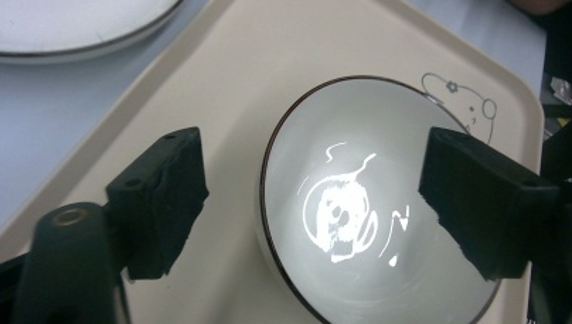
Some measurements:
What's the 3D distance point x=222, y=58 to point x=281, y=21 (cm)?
Around 5.7cm, point to point.
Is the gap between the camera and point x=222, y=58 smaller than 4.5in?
No.
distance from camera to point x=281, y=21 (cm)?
Approximately 22.5cm.
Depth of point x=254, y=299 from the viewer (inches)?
6.2in from the camera.
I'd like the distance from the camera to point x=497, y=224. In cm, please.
It's about 7.9cm away.
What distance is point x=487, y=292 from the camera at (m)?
Around 0.123m.
